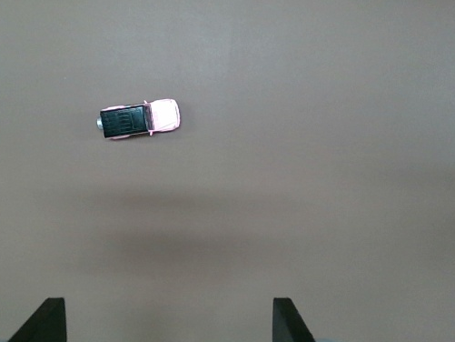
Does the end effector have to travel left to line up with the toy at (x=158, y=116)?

yes

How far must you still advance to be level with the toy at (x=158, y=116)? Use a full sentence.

The remaining forward travel before the fingers are even with the toy at (x=158, y=116) is 419 millimetres.

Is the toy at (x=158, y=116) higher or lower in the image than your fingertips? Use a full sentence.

The toy at (x=158, y=116) is higher in the image.

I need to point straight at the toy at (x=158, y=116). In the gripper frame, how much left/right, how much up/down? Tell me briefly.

Move 46 millimetres to the left and 114 millimetres up.

